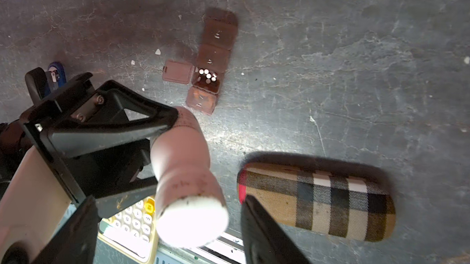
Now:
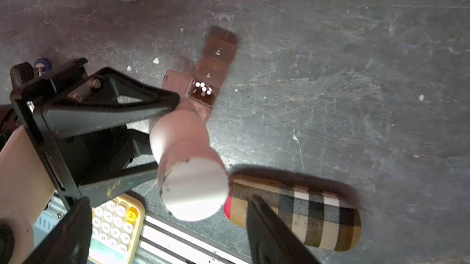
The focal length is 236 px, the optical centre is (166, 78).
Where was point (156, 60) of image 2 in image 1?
[157, 51]
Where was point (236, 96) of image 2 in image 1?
[243, 80]
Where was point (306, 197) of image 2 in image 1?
[328, 184]
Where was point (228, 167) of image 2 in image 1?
[242, 155]
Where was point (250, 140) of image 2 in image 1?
[262, 125]
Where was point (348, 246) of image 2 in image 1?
[381, 236]
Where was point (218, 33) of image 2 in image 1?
[217, 15]
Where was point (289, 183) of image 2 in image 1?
[308, 169]
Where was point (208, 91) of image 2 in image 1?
[213, 77]
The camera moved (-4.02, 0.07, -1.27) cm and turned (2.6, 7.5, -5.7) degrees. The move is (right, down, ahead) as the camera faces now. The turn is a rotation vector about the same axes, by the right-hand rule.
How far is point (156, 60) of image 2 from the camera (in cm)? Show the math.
Match in image 1: (157, 51)
Lens distortion: small
With the camera's turn undone = (157, 51) rotated by (-2.6, -7.5, 5.7) degrees = (128, 59)
Disparity in x = 128 - 156 = -28 px
Pixels from centre = 128 - 166 = -38 px
Depth = (focal length * move right - pixels from centre * move ahead) / disparity = (236 * (-4.02) - (-38) * (-1.27)) / (-28) = (-948.72 - 48.26) / (-28) = -996.98 / (-28) = 35.6 cm
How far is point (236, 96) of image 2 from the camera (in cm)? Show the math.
Match in image 1: (243, 80)
Lens distortion: small
With the camera's turn undone = (243, 80) rotated by (-2.6, -7.5, 5.7) degrees = (209, 96)
Disparity in x = 209 - 236 = -27 px
Pixels from centre = 209 - 166 = 43 px
Depth = (focal length * move right - pixels from centre * move ahead) / disparity = (236 * (-4.02) - 43 * (-1.27)) / (-27) = (-948.72 - (-54.61)) / (-27) = -894.11 / (-27) = 33.1 cm
